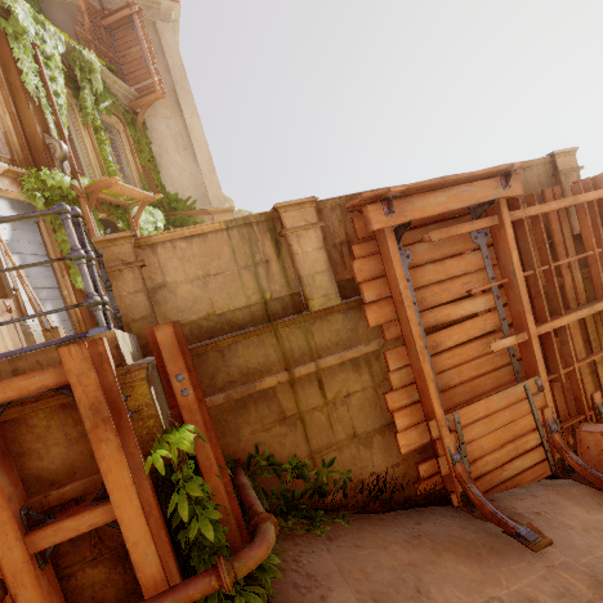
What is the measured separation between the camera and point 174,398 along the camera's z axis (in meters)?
3.40

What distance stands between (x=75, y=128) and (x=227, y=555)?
47.5ft

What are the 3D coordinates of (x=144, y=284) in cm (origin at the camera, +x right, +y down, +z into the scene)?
(-185, -18, 512)

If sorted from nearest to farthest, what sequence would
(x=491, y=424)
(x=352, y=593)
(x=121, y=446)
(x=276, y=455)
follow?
(x=121, y=446)
(x=352, y=593)
(x=276, y=455)
(x=491, y=424)

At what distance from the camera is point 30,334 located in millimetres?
8100

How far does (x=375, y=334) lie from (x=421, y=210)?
1824 mm

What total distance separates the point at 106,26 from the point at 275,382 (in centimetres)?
1715

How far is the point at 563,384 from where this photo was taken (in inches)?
264

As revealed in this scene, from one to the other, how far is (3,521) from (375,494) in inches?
172

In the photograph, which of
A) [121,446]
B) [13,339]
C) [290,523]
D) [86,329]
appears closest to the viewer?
[121,446]

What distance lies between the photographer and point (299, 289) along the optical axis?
5.74 m

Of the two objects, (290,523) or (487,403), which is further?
(487,403)

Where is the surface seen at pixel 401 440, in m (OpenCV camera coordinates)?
(1.44, 2.00, 5.68)

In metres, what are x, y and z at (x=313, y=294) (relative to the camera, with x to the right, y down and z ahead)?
(0.18, -0.08, 5.68)

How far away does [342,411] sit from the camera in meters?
5.64

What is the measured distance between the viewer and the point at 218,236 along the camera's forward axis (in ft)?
18.1

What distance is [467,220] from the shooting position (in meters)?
6.39

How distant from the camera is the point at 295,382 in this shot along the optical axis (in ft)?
18.0

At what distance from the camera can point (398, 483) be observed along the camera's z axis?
227 inches

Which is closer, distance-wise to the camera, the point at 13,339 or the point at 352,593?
the point at 352,593

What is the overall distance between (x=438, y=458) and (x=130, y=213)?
40.9ft

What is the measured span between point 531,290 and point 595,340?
1776 mm

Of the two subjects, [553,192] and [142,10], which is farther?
[142,10]
